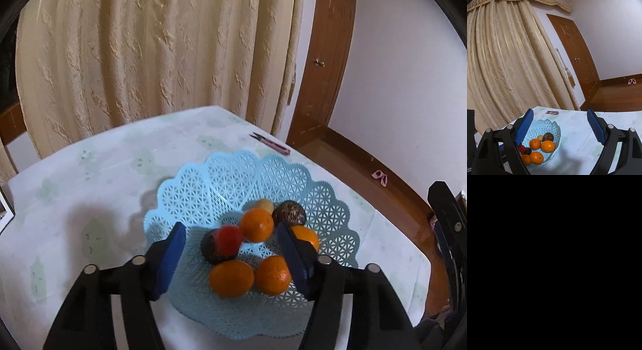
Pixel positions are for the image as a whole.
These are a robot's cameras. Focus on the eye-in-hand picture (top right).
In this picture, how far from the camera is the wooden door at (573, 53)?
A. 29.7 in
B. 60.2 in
B.

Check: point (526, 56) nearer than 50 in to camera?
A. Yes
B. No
A.

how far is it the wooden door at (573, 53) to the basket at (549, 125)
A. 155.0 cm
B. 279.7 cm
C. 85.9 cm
A.

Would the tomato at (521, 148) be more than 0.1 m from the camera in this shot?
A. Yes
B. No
A.

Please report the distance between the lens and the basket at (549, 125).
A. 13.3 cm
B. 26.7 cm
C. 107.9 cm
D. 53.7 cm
B.

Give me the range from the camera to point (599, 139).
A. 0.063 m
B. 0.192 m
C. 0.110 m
A.

